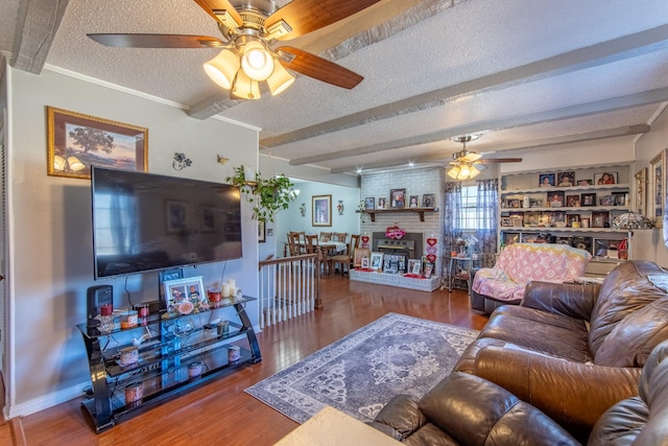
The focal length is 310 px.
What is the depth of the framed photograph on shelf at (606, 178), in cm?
461.3
